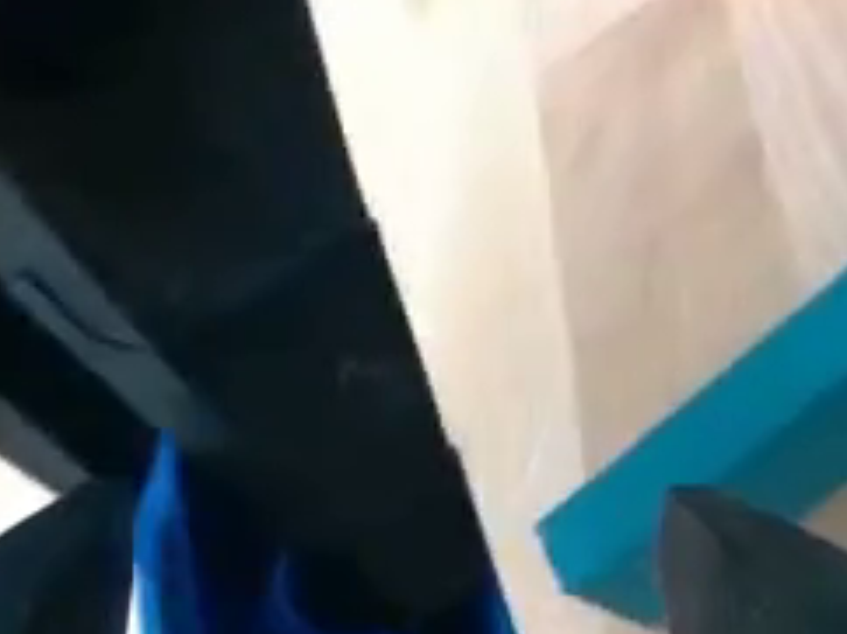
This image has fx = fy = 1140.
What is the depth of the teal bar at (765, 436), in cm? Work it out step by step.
Actual size ~ 2.6 cm
Opposite edges: (715, 376), (821, 503)
Size in pixels = sqrt((821 - 715)**2 + (503 - 376)**2) = 165 px
Distance = focal length * actual size / size in pixels = 1140 * 2.6 / 165 = 18.0 cm
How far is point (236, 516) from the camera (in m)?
0.108
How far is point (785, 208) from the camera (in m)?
0.202
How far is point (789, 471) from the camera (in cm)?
16.9
